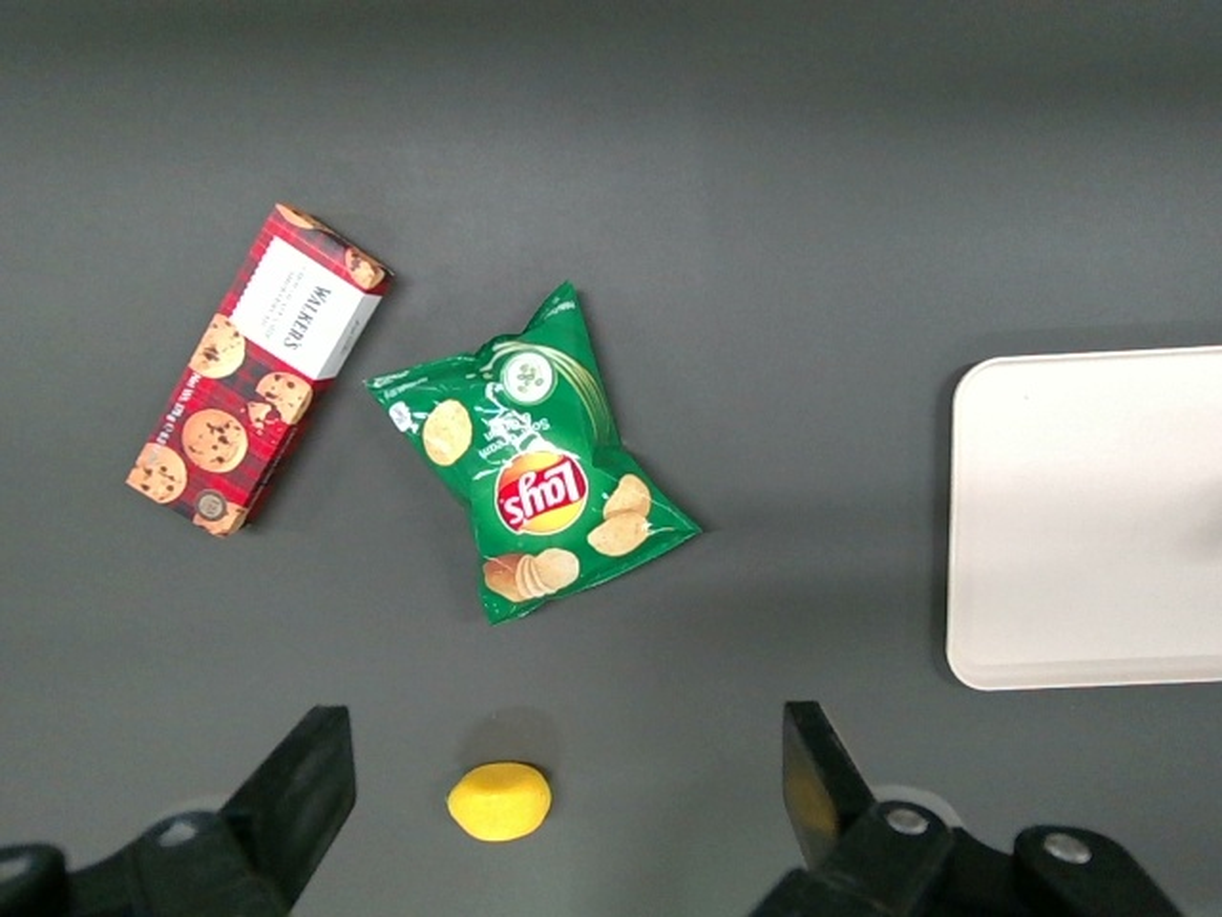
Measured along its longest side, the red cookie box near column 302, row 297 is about 22 centimetres.
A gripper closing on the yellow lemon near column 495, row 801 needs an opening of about 8 centimetres.
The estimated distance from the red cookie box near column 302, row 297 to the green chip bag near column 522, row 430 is 17 centimetres.
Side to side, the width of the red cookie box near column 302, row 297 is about 8 centimetres.
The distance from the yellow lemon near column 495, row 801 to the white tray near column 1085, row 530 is 49 centimetres.
